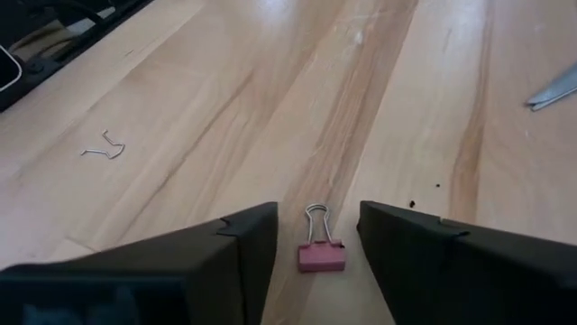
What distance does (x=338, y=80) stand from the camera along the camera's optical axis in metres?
0.146

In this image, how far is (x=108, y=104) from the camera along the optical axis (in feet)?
0.476

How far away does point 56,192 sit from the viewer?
0.390ft

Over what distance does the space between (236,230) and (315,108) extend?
3.46 inches

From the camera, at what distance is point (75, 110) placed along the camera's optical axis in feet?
0.472

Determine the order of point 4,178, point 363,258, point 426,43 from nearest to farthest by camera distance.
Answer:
point 363,258, point 4,178, point 426,43

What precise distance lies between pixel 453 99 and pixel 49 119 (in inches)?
7.67

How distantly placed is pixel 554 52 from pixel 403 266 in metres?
0.155

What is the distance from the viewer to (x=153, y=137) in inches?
5.25

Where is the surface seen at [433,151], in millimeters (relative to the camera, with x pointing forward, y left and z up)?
(123, -61, 5)

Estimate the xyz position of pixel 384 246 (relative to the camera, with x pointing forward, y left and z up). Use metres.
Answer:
(0.085, -0.028, -0.024)

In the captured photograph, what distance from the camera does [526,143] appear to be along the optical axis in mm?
123

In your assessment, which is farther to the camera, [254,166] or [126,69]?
[126,69]

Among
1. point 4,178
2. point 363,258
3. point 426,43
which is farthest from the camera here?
point 426,43

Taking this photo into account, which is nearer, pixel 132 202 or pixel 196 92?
pixel 132 202

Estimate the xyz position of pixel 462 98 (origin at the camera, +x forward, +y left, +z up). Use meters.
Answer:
(0.137, -0.082, 0.030)

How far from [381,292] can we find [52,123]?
163 millimetres

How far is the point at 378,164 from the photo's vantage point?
0.398 feet

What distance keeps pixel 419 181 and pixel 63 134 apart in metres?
0.161

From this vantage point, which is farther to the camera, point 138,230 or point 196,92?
point 196,92

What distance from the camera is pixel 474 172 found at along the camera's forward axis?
11.7cm

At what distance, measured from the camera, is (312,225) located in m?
0.110
